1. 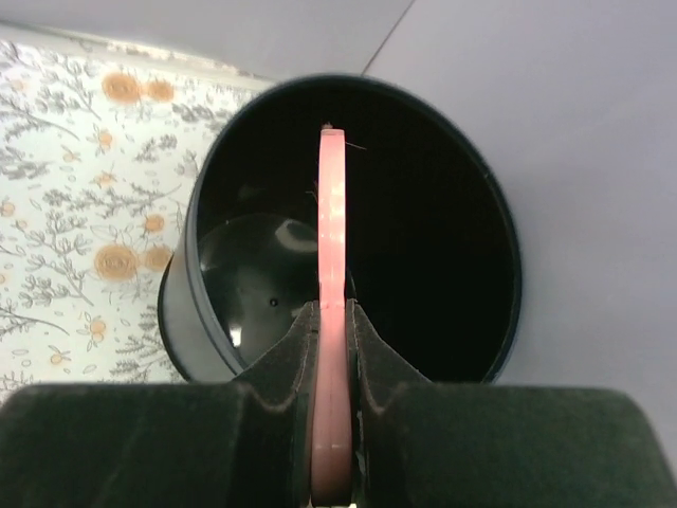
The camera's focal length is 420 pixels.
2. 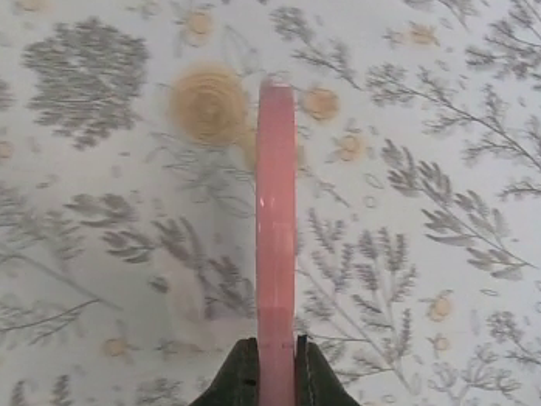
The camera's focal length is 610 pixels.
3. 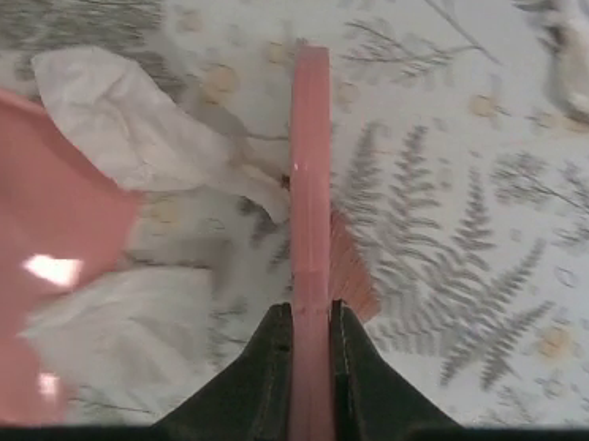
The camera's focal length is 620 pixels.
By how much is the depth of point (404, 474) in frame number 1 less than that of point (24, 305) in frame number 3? 23.5 cm.
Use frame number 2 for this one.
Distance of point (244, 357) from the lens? 12.5 cm.
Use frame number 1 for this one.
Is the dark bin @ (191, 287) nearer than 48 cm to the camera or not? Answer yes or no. Yes.
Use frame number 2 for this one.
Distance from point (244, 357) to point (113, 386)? 18.8 cm.
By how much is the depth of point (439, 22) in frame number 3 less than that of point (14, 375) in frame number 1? 10.7 cm.
